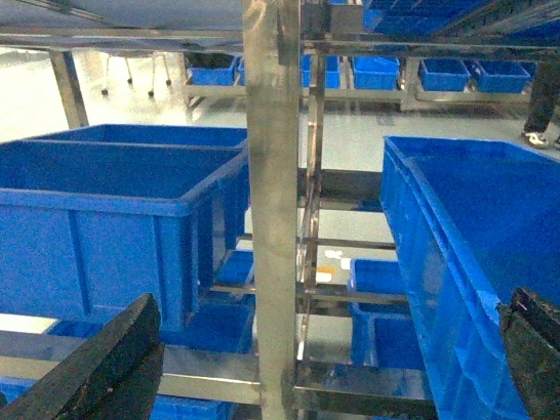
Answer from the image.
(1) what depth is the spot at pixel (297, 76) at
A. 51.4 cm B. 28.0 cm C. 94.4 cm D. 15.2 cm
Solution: B
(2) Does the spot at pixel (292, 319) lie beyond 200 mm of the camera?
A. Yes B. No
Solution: A
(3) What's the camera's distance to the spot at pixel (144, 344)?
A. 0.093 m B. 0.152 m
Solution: A
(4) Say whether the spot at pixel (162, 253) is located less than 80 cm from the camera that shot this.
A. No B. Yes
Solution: B
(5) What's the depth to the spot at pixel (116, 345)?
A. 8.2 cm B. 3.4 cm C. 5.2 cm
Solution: A
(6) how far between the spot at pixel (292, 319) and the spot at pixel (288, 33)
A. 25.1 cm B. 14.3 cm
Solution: A
